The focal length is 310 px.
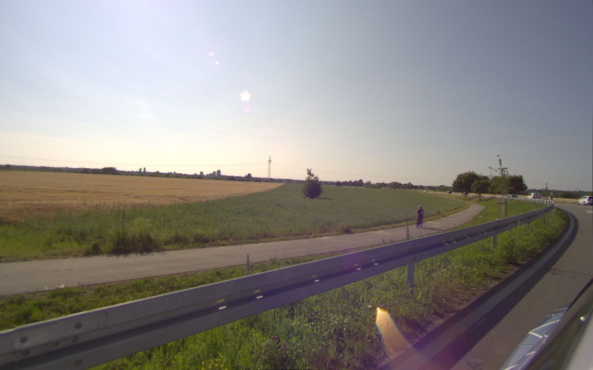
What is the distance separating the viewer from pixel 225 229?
1515 cm

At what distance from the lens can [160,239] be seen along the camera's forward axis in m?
11.2

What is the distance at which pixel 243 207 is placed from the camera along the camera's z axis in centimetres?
2838

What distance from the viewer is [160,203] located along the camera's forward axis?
87.1ft

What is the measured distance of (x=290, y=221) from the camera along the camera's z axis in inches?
818

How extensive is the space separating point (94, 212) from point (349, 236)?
1383cm

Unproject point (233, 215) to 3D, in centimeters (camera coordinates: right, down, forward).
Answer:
(-404, 226, 2115)

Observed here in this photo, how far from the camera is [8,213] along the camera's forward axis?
13261 mm

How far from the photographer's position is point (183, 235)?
489 inches

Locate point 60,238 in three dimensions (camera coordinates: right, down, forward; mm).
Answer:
(-8257, 1936, 10890)

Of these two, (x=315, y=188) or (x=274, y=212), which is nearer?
(x=274, y=212)

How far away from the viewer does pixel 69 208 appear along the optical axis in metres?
16.5

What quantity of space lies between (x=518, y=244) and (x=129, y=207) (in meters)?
20.1

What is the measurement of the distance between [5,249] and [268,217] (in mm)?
15003

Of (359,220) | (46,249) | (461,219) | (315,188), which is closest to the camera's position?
(46,249)

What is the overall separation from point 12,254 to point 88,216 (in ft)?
22.3

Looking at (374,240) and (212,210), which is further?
(212,210)

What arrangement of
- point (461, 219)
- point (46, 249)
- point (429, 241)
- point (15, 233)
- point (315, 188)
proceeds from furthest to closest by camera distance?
1. point (315, 188)
2. point (461, 219)
3. point (429, 241)
4. point (15, 233)
5. point (46, 249)

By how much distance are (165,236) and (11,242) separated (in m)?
4.66

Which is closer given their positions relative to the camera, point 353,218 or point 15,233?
point 15,233

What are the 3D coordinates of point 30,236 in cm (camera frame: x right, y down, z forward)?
(-927, 186, 1084)

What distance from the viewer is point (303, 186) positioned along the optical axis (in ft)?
232

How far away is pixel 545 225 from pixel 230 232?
12.1 meters
